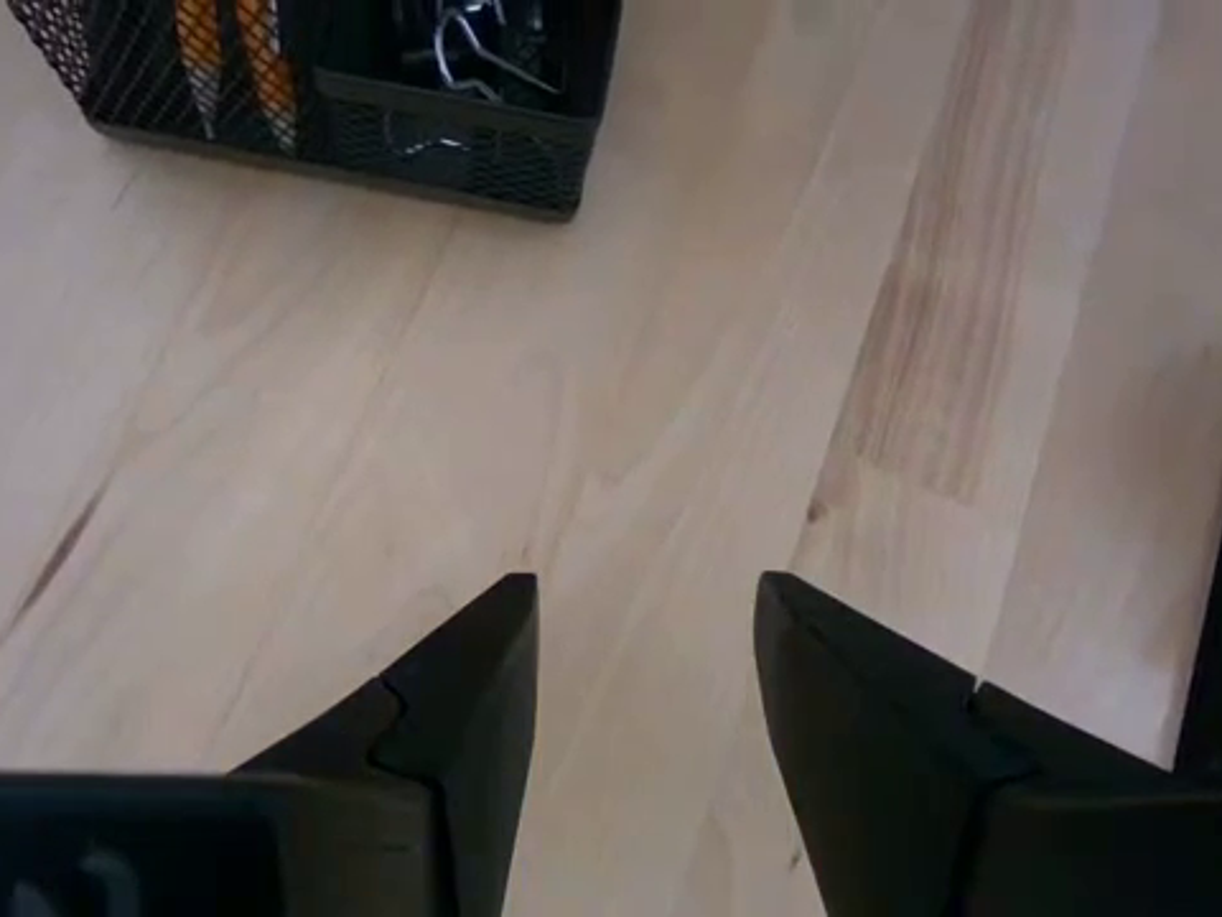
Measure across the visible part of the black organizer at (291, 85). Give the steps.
Actual size: about 10.8 cm
Opposite edges: (82, 109), (602, 109)
Size in the image = 602 - 82 = 520 px
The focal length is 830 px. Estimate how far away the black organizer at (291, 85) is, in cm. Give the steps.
Distance = focal length * actual size / size in the image = 830 * 10.8 / 520 = 17.2 cm
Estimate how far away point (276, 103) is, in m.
0.162
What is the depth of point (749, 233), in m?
0.190
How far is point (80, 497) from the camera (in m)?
0.163
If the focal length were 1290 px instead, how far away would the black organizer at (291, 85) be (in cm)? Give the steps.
Distance = focal length * actual size / size in the image = 1290 * 10.8 / 520 = 26.8 cm
